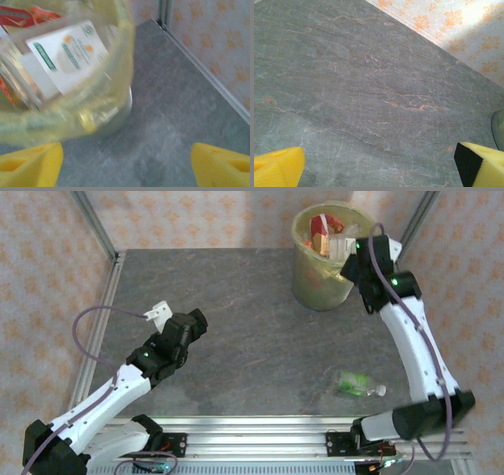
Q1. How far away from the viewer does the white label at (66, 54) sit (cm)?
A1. 16.6 cm.

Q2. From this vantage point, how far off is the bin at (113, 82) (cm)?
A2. 16.1 cm.

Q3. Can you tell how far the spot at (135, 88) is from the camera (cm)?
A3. 45.8 cm.

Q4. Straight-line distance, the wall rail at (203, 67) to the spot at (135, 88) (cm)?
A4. 22.2 cm.

